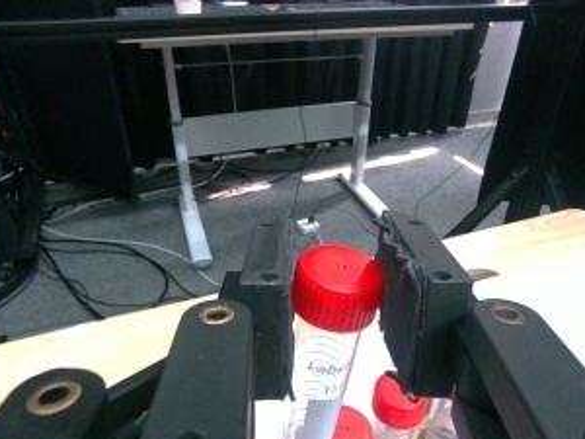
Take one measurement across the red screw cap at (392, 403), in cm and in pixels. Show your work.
Physical span ≈ 2.1 cm
Edge pixels: (375, 392), (421, 421)
Span in the image = sqrt((421 - 375)^2 + (421 - 392)^2) = 54 px
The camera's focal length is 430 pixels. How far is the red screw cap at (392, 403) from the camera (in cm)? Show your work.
Depth = focal length * physical span / span in the image = 430 * 2.1 / 54 = 16.7 cm
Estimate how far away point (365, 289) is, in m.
0.083
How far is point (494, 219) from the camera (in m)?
1.624
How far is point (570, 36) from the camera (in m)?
1.176
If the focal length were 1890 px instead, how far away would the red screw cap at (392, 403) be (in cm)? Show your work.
Depth = focal length * physical span / span in the image = 1890 * 2.1 / 54 = 73.5 cm
